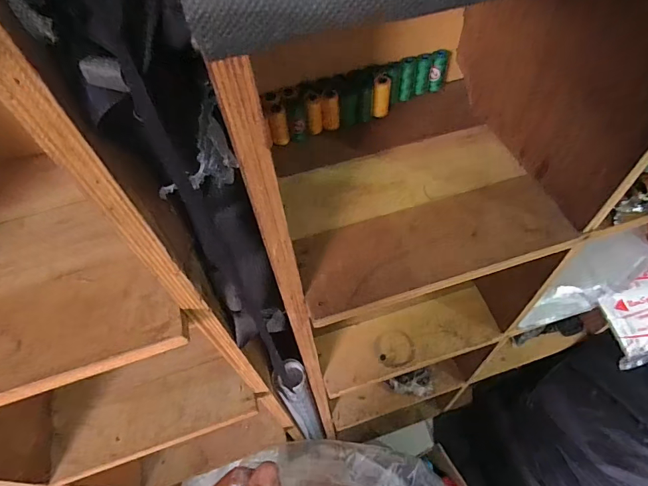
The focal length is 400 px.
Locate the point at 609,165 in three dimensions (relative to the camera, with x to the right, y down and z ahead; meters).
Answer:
(0.282, -0.076, 0.391)

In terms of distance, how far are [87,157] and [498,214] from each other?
418 mm

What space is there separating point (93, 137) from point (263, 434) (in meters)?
0.85

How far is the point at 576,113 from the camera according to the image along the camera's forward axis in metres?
0.41

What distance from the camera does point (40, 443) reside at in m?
0.59

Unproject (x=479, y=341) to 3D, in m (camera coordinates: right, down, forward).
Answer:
(0.268, 0.169, 0.686)

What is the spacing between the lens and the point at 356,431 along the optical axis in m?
1.15

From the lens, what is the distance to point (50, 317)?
39.0 cm

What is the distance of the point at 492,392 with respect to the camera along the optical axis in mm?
1096

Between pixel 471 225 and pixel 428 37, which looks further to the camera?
pixel 428 37

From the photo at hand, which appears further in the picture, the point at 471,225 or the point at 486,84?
the point at 486,84

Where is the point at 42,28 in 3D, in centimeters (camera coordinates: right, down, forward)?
(-13.0, -9.9, 18.7)

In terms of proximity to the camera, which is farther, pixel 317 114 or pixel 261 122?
pixel 317 114

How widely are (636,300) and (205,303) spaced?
2.382 ft

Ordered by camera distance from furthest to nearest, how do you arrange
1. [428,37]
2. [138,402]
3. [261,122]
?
[138,402] > [428,37] > [261,122]

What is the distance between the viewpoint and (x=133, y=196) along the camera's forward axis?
0.27 m

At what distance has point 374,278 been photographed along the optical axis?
0.44 m

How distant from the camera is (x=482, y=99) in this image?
0.56m

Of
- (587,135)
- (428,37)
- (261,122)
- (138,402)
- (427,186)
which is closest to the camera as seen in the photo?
(261,122)

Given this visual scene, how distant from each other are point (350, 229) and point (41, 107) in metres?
0.32

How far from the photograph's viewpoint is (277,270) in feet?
1.22

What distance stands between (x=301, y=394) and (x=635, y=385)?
687 mm

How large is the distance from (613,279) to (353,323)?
1.486 ft
